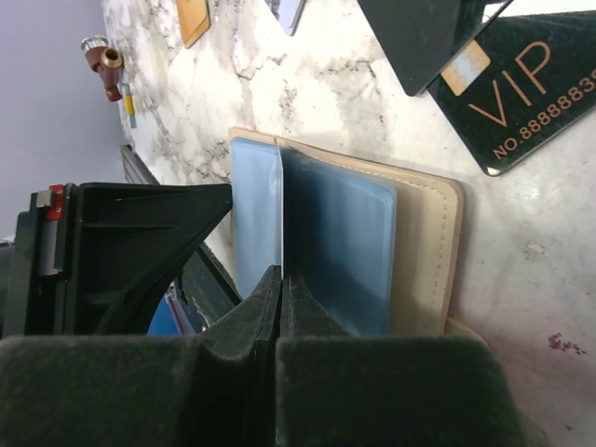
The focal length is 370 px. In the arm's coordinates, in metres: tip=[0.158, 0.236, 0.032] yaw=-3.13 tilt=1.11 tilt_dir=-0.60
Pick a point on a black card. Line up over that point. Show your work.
Black card: pixel (524, 83)
Spot straight below the gripper: (310, 267)
Gap right in the image ~ 0.074 m
Gap up in the image ~ 0.070 m
Image right, in the arm's axes = (cos(yaw), sin(yaw)) = (cos(-3.13), sin(-3.13)) = (-1.000, -0.012)
Image up, in the arm's axes = (-sin(yaw), cos(yaw)) = (0.012, -1.000)
Move = gap right * image right + gap up * image up = 0.074 * (-1.000, -0.012) + 0.070 * (0.012, -1.000) = (-0.073, -0.071) m
Target = tip + move = (0.158, 0.236) + (-0.073, -0.071) = (0.085, 0.165) m
Length of the move = sqrt((-0.073)**2 + (-0.071)**2) = 0.102 m
Already lined up (within 0.02 m)? 0.102 >= 0.02, so no
